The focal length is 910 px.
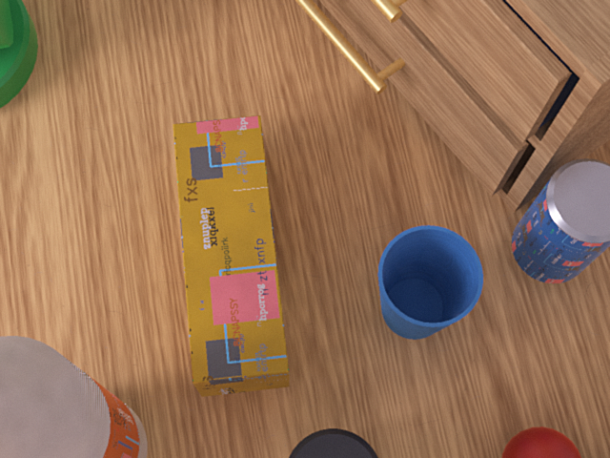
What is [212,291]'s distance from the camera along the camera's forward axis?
0.694 m

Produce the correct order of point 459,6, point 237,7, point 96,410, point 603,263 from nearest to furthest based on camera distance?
point 96,410, point 459,6, point 603,263, point 237,7

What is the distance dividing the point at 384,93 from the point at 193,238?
0.237 metres

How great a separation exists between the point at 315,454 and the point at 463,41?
308 mm

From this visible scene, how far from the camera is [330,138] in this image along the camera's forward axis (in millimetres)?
813

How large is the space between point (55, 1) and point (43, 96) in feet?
0.323

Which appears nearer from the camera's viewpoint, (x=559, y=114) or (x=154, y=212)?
(x=559, y=114)

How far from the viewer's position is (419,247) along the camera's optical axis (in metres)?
0.711

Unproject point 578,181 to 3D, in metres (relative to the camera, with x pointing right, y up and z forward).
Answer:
(0.201, 0.035, 0.672)

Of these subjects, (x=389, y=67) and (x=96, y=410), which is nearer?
(x=96, y=410)

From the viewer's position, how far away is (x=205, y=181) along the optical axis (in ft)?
2.369

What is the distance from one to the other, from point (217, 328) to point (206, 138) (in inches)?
6.12

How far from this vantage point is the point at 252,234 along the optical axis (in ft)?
2.326

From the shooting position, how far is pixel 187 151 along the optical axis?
0.730 meters

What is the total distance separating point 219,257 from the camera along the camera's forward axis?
70.3cm

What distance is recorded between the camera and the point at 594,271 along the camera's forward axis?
77.7 cm

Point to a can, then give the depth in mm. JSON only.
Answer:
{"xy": [565, 223], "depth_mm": 662}

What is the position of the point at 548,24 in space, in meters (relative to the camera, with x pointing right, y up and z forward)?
(0.154, 0.130, 0.579)
